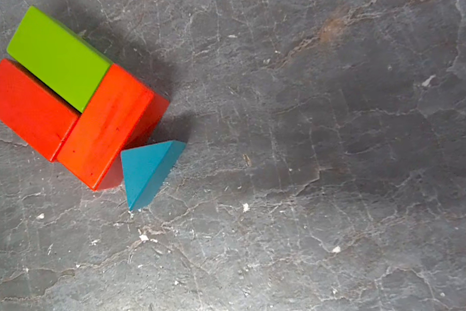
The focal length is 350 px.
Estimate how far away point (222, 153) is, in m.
0.204
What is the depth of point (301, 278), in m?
0.193
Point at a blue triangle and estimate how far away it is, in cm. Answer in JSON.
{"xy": [150, 172], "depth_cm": 18.6}
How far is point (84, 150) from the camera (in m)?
0.190
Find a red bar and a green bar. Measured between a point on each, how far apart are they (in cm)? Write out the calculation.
Red bar: pixel (29, 108), depth ~ 19.8 cm
Green bar: pixel (58, 57), depth ~ 19.5 cm
Gap across the image ~ 3.2 cm
Depth gap = 19.8 - 19.5 = 0.3 cm
Total distance = sqrt(gap across the image**2 + depth gap**2) = sqrt(3.2**2 + 0.3**2) = 3.2 cm
